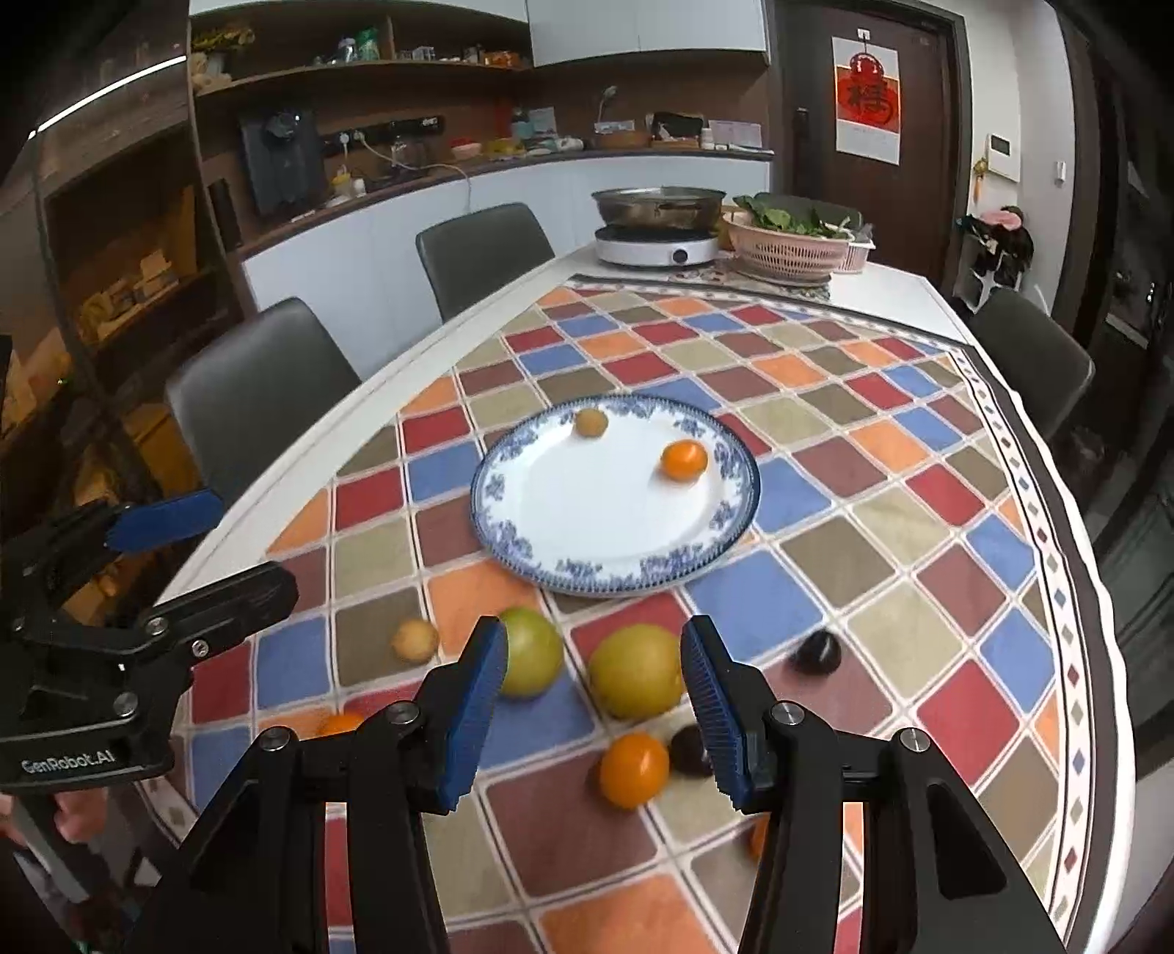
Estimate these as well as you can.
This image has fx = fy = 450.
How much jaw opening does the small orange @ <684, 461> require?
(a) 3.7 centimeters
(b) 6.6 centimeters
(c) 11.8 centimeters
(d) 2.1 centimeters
a
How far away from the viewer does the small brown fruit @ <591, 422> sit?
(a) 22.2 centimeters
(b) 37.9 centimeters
b
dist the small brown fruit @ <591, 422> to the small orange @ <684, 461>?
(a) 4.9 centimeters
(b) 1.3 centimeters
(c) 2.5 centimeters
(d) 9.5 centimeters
d
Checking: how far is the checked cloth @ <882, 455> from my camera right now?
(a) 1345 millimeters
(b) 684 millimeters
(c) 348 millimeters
c
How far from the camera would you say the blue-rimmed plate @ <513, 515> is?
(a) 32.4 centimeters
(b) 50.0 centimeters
a
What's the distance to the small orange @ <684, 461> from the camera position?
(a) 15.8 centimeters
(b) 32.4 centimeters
b
